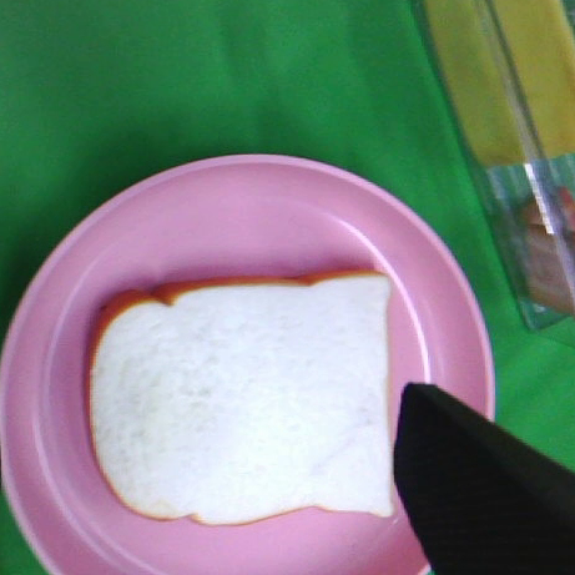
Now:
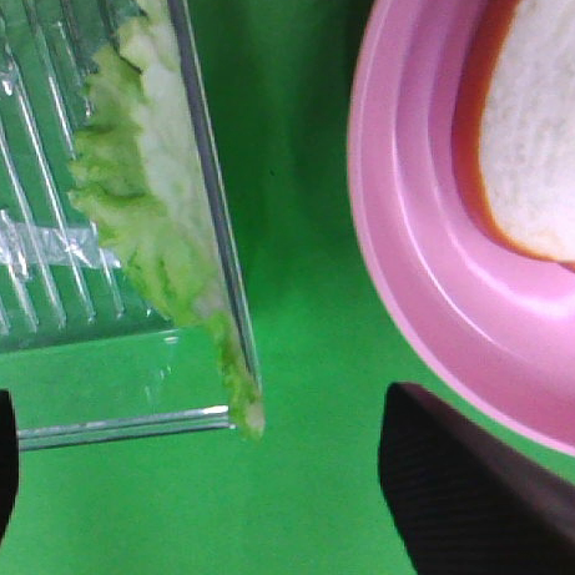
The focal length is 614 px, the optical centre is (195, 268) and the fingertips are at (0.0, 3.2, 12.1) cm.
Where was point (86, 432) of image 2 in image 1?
out of view
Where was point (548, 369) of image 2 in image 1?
out of view
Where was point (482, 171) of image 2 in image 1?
[105, 472]
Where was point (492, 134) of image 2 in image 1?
[103, 447]
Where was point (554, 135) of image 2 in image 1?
[141, 440]
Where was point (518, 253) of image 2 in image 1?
[150, 520]
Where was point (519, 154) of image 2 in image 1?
[124, 456]
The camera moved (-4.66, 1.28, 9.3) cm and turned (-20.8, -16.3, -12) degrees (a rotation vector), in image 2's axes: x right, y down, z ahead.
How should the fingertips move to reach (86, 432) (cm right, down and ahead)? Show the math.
Match in image 1: out of view, so can't triangulate
Depth by eye: about 18.4 cm
Right of the camera = (x - centre x) * depth / focal length = (86 - 195) * 18.4 / 614 = -3.3 cm
Down from the camera = (y - centre y) * depth / focal length = (432 - 268) * 18.4 / 614 = 4.9 cm
Offset = (right, down, depth) - fingertips = (-3.3, 4.9, 18.4) - (0.0, 3.2, 12.1) = (-3.3, 1.7, 6.3) cm
Is that point where the fingertips would close? no
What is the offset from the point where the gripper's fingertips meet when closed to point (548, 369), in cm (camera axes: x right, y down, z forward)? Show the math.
Match in image 1: out of view, so can't triangulate
Depth by eye: about 19.3 cm
Right of the camera: about 10.9 cm
Down from the camera: about 3.2 cm
Offset = (right, down, depth) - fingertips = (10.9, 3.2, 19.3) - (0.0, 3.2, 12.1) = (10.9, 0.0, 7.2) cm
Is that point where the fingertips would close? no
